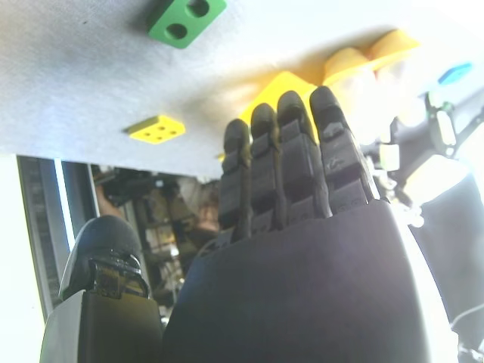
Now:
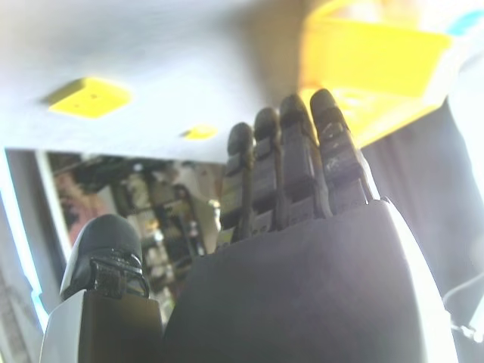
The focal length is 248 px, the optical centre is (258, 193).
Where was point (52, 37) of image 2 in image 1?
[149, 90]
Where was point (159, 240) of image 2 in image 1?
[174, 254]
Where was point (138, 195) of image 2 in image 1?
[158, 209]
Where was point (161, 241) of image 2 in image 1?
[176, 255]
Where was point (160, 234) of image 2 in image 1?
[176, 248]
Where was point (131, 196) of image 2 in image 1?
[152, 210]
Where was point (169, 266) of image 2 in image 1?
[181, 280]
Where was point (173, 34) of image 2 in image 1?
[228, 88]
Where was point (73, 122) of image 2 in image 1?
[138, 146]
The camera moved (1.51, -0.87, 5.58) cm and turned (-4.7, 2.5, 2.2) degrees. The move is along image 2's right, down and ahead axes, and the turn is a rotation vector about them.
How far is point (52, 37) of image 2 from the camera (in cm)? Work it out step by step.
Same point in image 1: (149, 90)
Lens distortion: too large to triangulate
Depth by eye: about 13.8 cm
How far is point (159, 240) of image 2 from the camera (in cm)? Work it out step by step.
Same point in image 1: (174, 254)
Lens distortion: small
Corrected for the turn = (174, 254) rotated by (4.7, -2.5, -2.2) degrees = (165, 237)
Shift in x = 165 - 159 = 6 px, too small to triangulate
Depth by eye: about 140.8 cm
